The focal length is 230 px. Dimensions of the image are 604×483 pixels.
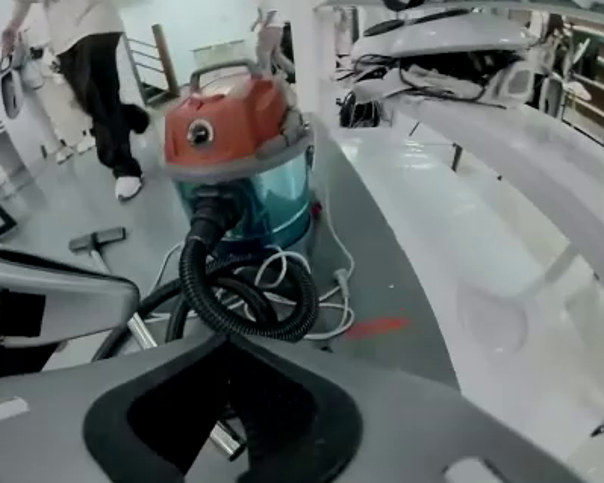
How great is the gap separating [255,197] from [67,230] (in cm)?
103.1

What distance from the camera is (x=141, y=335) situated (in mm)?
414

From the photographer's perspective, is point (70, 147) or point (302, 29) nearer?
point (302, 29)

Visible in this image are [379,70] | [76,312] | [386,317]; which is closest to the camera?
[76,312]

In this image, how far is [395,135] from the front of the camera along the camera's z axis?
157.0cm

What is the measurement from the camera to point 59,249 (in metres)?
0.614

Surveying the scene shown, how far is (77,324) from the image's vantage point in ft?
0.209

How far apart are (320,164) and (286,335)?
2.714ft

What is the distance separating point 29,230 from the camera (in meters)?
0.671

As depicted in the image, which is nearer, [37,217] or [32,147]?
[37,217]

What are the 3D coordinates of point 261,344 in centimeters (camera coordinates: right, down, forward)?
(-1.6, 4.6, 9.8)

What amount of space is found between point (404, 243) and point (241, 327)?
0.669 m

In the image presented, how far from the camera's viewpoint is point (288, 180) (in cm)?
41.3

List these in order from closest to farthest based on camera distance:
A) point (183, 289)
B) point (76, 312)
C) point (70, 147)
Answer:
point (76, 312) < point (183, 289) < point (70, 147)

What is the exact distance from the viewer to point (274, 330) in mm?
301

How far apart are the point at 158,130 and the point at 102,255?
5.126 ft

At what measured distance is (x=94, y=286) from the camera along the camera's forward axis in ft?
0.231

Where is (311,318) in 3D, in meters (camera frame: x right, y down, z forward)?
(0.016, 0.116, 0.348)

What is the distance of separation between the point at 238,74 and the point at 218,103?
0.125m

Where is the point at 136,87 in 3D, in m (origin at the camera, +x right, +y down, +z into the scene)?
(-1.783, -1.799, 1.800)

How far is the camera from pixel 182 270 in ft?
0.914

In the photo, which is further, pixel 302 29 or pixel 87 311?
pixel 302 29

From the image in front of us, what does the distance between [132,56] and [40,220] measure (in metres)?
2.297
